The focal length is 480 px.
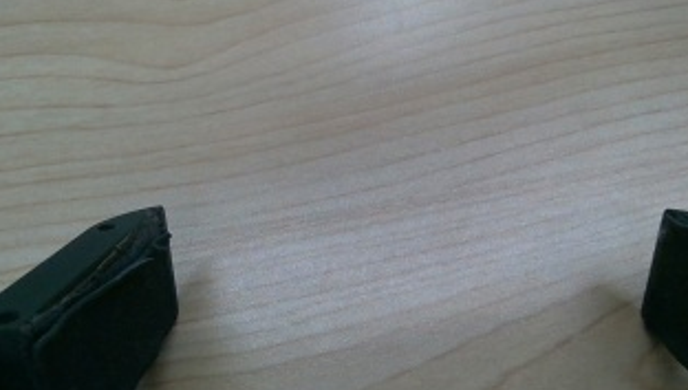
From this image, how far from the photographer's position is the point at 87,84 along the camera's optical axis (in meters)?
0.124

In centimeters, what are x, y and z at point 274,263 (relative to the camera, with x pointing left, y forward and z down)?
(1.4, 10.0, 1.4)

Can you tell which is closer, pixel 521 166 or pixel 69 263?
pixel 69 263

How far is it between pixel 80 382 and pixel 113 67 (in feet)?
0.296

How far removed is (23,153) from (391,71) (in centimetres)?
9.1

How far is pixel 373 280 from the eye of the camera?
0.098 m

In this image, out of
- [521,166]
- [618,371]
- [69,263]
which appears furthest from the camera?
[521,166]

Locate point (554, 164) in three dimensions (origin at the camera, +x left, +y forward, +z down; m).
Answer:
(-0.048, 0.108, -0.007)

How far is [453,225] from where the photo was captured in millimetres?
102

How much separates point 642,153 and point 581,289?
3.9 cm

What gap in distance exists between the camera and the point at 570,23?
12.8 centimetres

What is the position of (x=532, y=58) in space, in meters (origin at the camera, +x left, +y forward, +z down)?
(-0.048, 0.123, -0.035)

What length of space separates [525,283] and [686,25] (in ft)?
0.291

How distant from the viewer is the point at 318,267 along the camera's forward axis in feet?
0.326

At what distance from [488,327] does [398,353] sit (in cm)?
1.9

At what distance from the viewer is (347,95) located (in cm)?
11.9

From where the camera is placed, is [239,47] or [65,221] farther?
[239,47]

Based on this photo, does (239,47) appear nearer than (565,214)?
No

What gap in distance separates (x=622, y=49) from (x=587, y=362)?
0.082m

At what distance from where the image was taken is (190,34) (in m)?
0.131

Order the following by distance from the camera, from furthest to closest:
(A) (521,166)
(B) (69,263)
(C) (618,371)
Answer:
1. (A) (521,166)
2. (C) (618,371)
3. (B) (69,263)

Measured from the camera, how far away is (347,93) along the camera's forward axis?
120 millimetres

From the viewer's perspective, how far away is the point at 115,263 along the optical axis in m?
0.069
